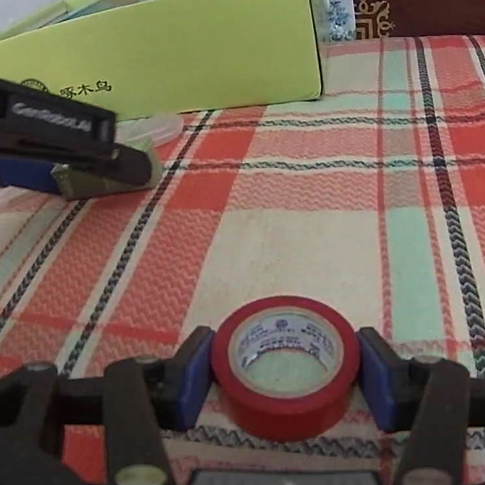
[request] I'm curious how wide the red tape roll seen at 283,352 is.
[reply] 3.9 cm
[request] Which one is less deep in the scene, the red tape roll seen at 283,352 or the lime-green box seen at 232,33?
[reply] the red tape roll
